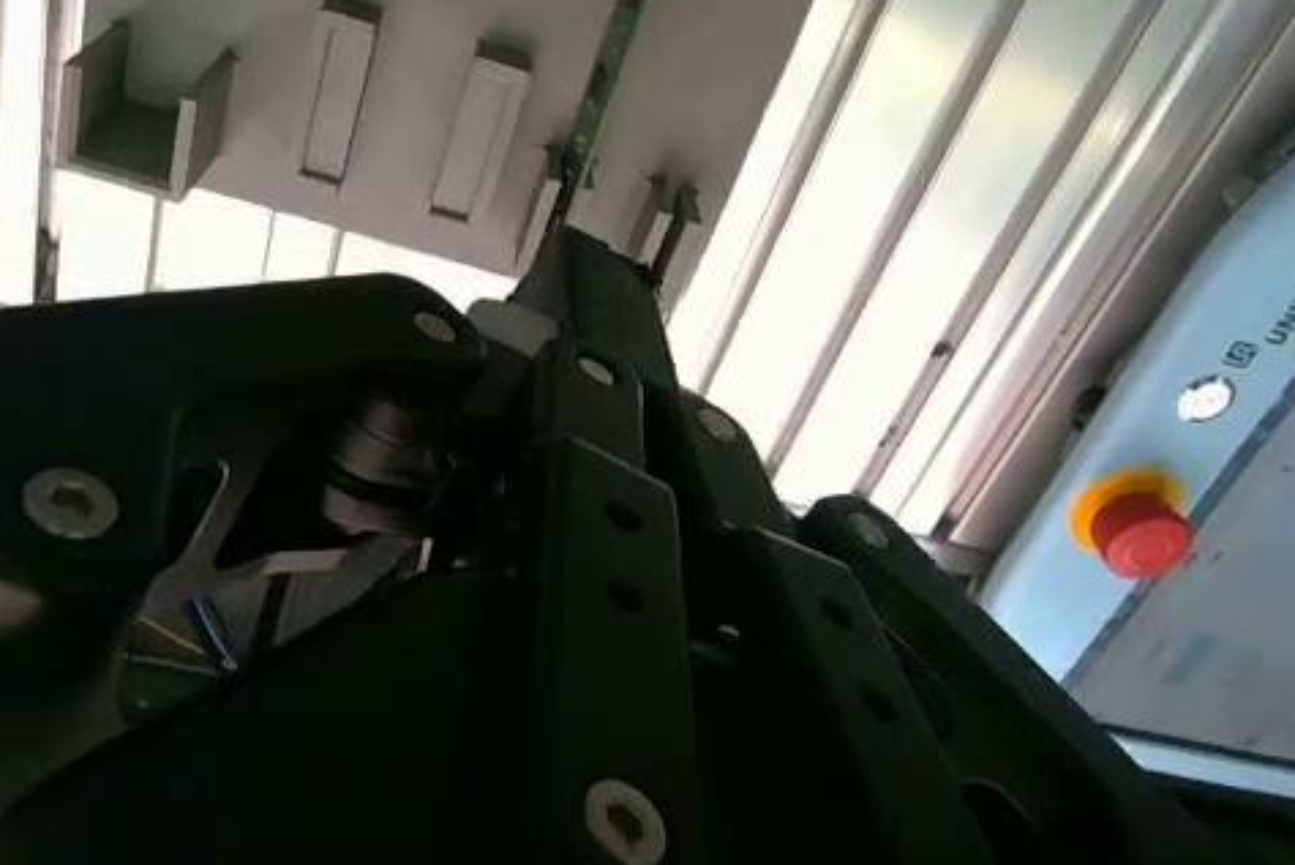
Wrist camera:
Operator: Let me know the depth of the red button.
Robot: About 35.5cm from the camera.
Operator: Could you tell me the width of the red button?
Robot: Something like 2.7cm.
